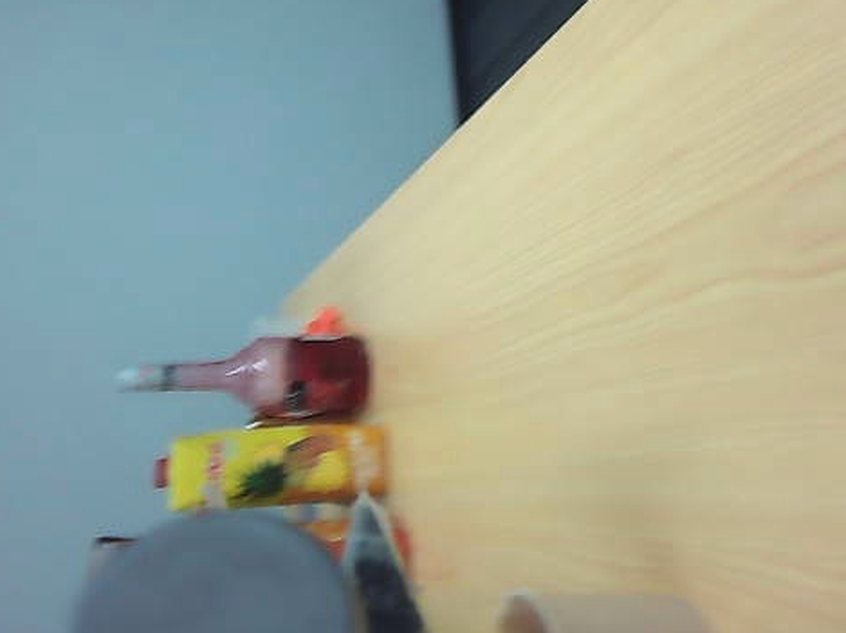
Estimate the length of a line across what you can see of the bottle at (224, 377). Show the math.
Real span ≈ 28.4 cm
Opposite edges: (119, 377), (368, 377)
Apparent span = 368 − 119 = 249 px
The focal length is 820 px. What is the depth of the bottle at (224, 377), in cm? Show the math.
Depth = focal length × real span ÷ apparent span = 820 × 28.4 ÷ 249 = 93.5 cm
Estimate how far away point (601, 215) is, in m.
0.53
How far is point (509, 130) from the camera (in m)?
0.66
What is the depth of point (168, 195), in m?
1.85
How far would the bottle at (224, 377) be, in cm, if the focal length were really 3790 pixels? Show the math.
Depth = focal length × real span ÷ apparent span = 3790 × 28.4 ÷ 249 = 432.3 cm
